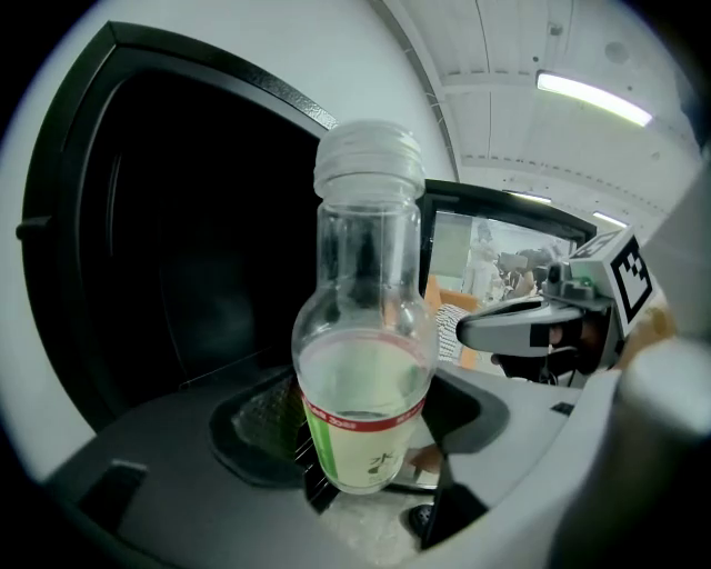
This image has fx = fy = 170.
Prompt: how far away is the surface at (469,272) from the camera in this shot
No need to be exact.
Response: 0.27 meters.

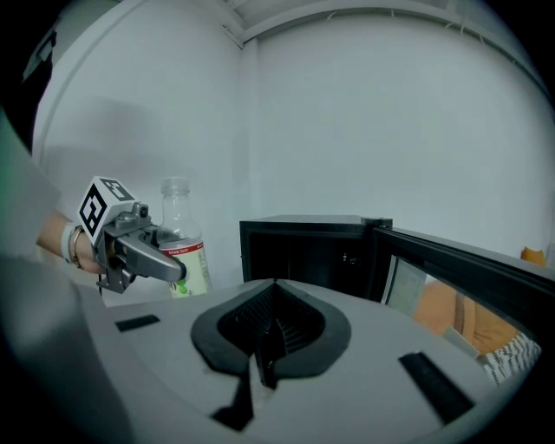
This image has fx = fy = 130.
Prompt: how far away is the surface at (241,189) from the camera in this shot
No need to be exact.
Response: 0.78 meters.

